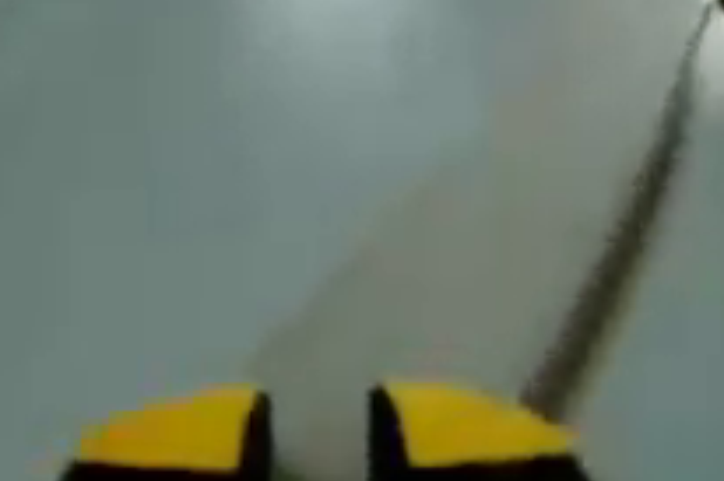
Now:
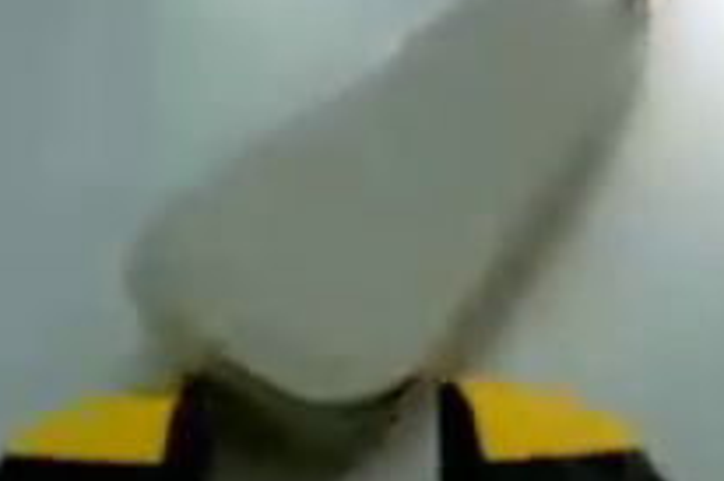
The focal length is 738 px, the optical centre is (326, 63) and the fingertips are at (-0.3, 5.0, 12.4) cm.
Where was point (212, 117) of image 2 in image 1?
[300, 229]
